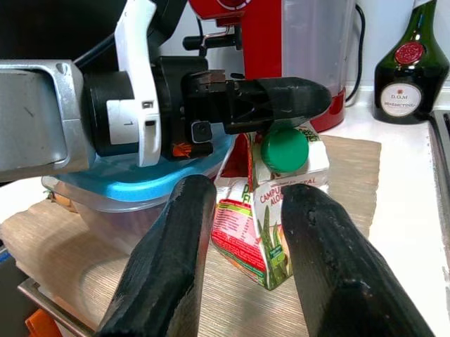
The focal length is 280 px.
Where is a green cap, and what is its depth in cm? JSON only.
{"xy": [285, 149], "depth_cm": 17.7}
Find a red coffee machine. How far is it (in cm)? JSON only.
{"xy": [292, 38], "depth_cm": 41.4}
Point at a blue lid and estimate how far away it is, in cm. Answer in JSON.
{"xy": [114, 177], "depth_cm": 17.6}
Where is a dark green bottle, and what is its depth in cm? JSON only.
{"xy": [411, 74], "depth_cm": 43.9}
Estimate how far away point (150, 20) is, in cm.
14.6
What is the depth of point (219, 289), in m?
0.19
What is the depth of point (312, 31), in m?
0.41
